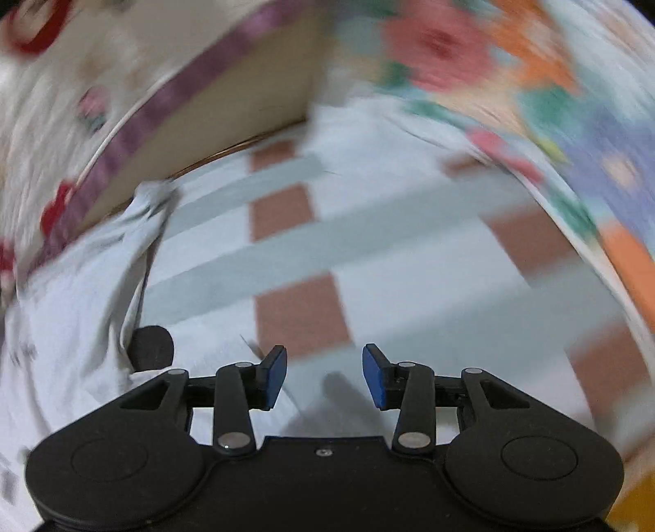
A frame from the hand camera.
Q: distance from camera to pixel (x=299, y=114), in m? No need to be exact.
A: I'd say 0.43 m.
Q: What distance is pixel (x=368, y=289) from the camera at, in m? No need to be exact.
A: 0.23 m.
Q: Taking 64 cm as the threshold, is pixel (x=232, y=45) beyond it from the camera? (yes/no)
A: no
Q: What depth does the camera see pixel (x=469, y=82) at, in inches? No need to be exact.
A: The depth is 13 in.
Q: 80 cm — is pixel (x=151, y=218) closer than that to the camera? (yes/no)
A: yes
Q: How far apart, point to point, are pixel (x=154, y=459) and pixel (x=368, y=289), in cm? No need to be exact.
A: About 20 cm apart.
